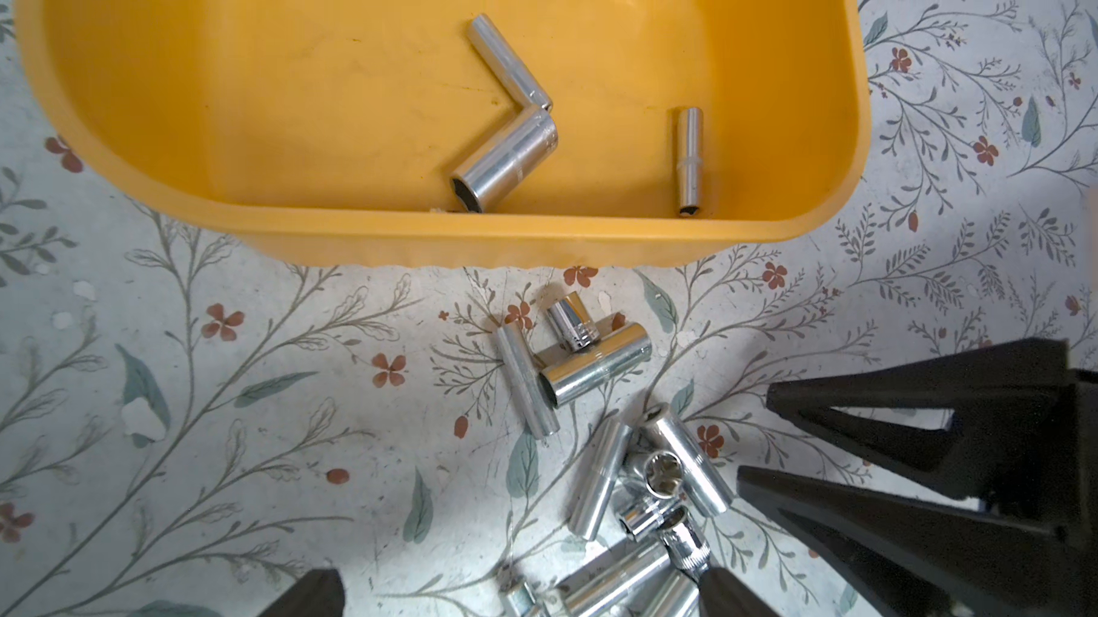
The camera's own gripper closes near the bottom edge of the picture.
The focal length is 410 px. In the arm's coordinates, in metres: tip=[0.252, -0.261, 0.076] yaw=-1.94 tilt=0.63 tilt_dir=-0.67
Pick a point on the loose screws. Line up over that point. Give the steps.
Loose screws: pixel (610, 479)
Spot straight below the gripper: (494, 516)
Gap right in the picture ≈ 0.049 m
Gap up in the picture ≈ 0.012 m
Picture right, in the arm's axes = (cos(yaw), sin(yaw)) = (cos(-1.94), sin(-1.94)) = (-0.361, -0.933)
Picture up, in the arm's axes = (-sin(yaw), cos(yaw)) = (0.933, -0.361)
Move = gap right * picture right + gap up * picture up = 0.049 * (-0.361, -0.933) + 0.012 * (0.933, -0.361) = (-0.006, -0.050) m
Target = tip + move = (0.252, -0.261) + (-0.006, -0.050) = (0.246, -0.311) m
Distance to move = sqrt((-0.006)^2 + (-0.050)^2) = 0.050 m
Already lined up (within 0.02 m)? 0.050 >= 0.02, so no
